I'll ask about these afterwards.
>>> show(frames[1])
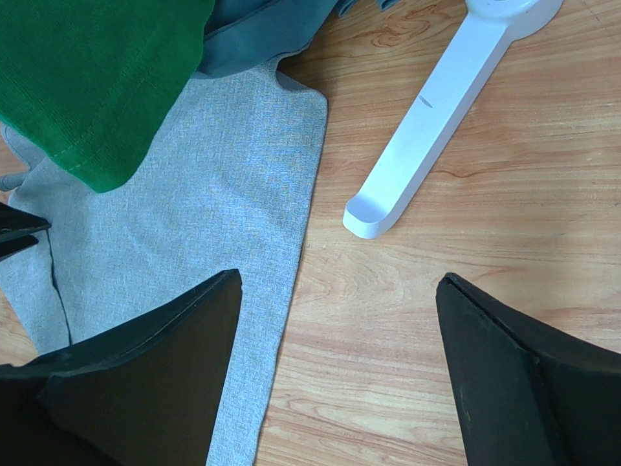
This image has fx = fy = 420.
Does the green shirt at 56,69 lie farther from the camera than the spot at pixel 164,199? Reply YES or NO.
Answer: NO.
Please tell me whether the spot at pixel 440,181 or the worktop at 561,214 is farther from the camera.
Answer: The spot at pixel 440,181.
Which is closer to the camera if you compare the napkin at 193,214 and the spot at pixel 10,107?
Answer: The spot at pixel 10,107.
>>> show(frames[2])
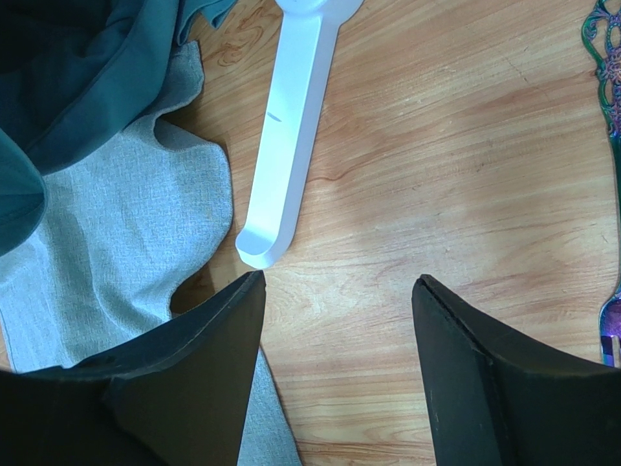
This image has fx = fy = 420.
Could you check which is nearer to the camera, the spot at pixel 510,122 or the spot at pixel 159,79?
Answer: The spot at pixel 510,122.
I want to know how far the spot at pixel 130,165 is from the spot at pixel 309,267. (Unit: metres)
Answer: 0.205 m.
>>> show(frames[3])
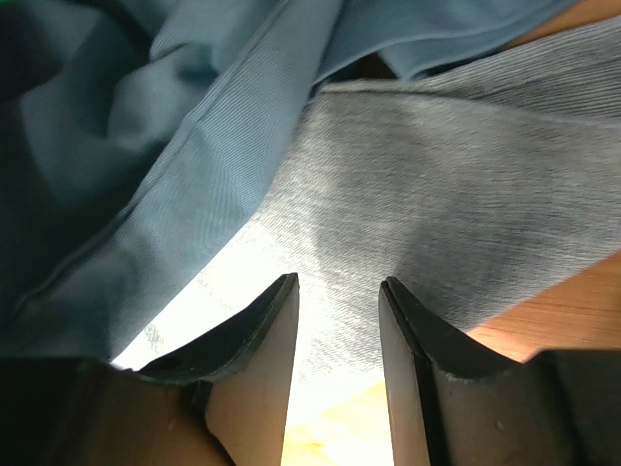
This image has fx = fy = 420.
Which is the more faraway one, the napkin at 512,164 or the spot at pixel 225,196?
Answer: The spot at pixel 225,196.
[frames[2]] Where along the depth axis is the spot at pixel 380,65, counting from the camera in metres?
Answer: 0.243 m.
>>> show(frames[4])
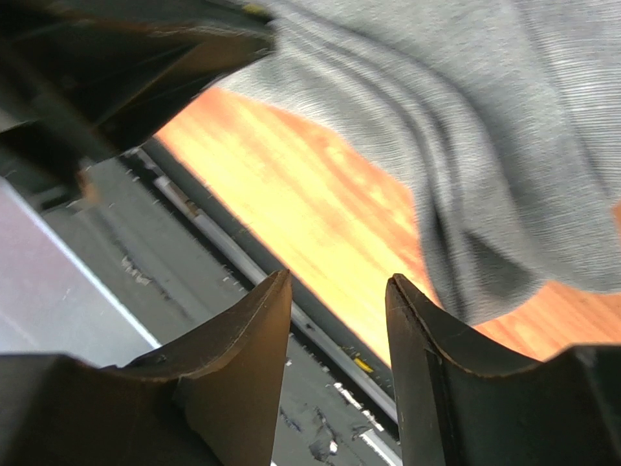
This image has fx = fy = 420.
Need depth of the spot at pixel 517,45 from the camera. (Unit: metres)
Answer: 0.137 m.
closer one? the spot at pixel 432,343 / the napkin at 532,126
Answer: The spot at pixel 432,343.
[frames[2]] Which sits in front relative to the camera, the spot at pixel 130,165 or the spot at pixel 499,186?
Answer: The spot at pixel 499,186.
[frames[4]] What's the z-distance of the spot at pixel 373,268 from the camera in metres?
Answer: 0.208 m.
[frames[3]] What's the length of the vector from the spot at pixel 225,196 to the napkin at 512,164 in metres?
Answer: 0.084 m.
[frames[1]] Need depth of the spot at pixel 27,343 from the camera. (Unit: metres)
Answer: 0.544 m.
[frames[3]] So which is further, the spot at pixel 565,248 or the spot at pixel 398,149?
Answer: The spot at pixel 398,149.
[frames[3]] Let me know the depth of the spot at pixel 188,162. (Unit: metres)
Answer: 0.127 m.
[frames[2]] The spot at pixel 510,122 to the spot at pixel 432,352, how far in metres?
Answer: 0.149 m.
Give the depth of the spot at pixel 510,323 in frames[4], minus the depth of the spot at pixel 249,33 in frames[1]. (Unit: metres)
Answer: -0.123 m.
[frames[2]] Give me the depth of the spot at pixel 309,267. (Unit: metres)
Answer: 0.291 m.
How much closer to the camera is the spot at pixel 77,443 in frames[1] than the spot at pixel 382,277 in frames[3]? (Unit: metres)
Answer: 0.085 m.
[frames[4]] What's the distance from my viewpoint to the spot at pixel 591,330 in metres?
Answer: 0.163 m.
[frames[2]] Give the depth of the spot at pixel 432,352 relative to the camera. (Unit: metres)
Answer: 0.113 m.
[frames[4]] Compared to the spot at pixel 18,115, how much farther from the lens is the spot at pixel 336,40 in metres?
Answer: 0.052 m.
